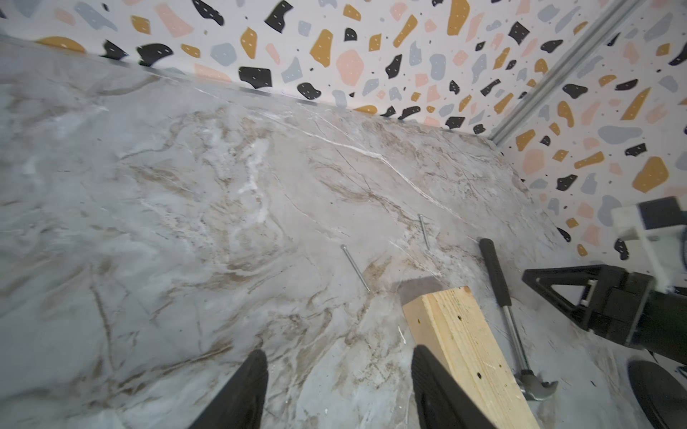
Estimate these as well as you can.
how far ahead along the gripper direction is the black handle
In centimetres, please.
21.9 centimetres
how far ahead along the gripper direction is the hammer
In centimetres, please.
11.3 centimetres
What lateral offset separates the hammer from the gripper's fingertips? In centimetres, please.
right: 24.0 centimetres
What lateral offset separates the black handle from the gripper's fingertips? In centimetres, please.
right: 24.1 centimetres
